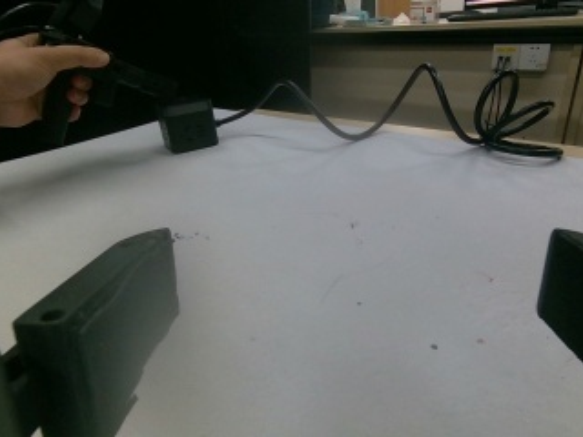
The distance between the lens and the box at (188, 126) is 19.2 inches.
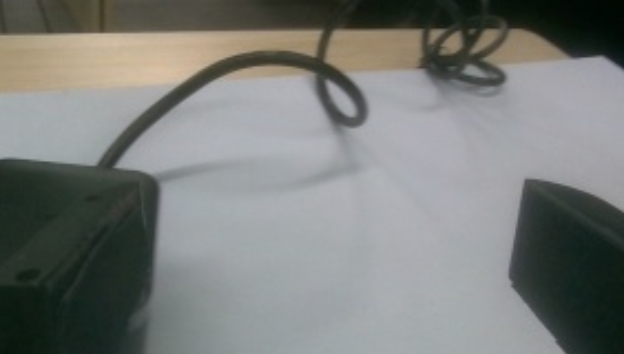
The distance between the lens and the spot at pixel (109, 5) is 53.9 inches.
